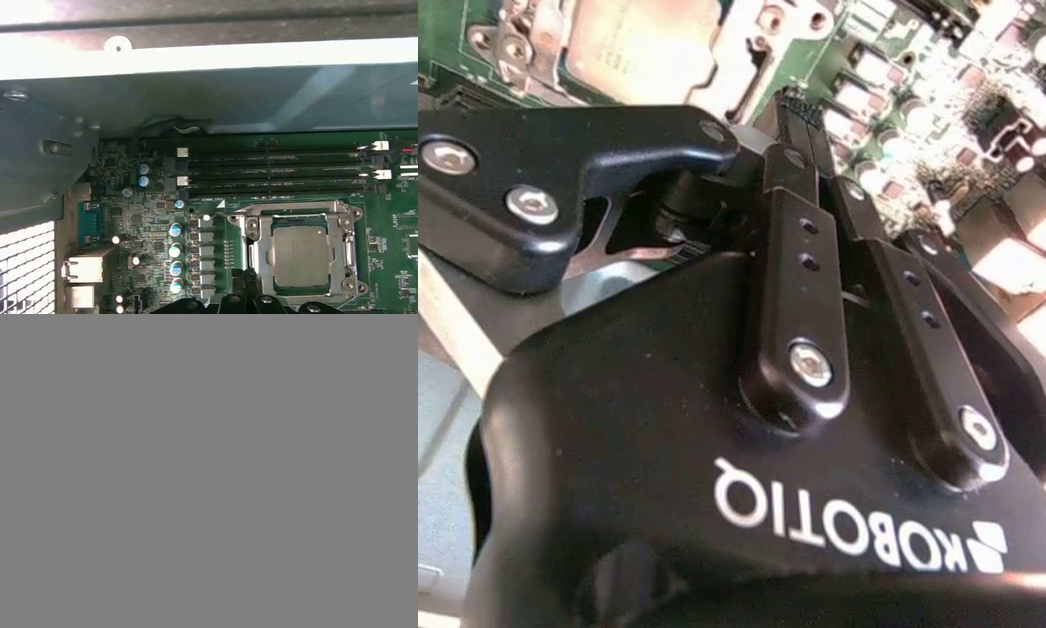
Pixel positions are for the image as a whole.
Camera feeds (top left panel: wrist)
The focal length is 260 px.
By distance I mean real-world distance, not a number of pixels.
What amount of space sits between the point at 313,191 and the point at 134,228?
139 mm

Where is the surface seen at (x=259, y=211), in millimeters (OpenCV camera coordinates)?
(38, 39, 196)

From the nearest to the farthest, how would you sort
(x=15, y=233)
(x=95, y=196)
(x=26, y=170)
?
1. (x=26, y=170)
2. (x=15, y=233)
3. (x=95, y=196)

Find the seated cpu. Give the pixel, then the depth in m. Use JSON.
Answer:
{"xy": [301, 256], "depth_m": 0.187}

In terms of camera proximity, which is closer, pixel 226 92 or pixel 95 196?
pixel 226 92

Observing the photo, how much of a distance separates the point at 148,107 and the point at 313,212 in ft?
0.466

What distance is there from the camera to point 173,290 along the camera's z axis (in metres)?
0.188

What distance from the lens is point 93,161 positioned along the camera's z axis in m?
0.163

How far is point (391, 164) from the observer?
199 mm

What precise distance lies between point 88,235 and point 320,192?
0.177m

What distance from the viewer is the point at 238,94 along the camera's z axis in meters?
0.125

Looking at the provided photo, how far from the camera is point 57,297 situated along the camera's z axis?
16.3cm

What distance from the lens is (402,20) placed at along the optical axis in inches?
2.09

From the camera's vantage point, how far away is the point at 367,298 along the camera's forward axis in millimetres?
193

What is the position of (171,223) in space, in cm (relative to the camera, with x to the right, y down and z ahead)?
(-2.8, 4.9, 19.9)

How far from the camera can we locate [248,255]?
191mm

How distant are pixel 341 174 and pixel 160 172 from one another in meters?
0.137

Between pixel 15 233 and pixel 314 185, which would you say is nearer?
pixel 15 233

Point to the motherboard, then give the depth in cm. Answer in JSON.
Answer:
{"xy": [151, 221], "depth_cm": 19.9}
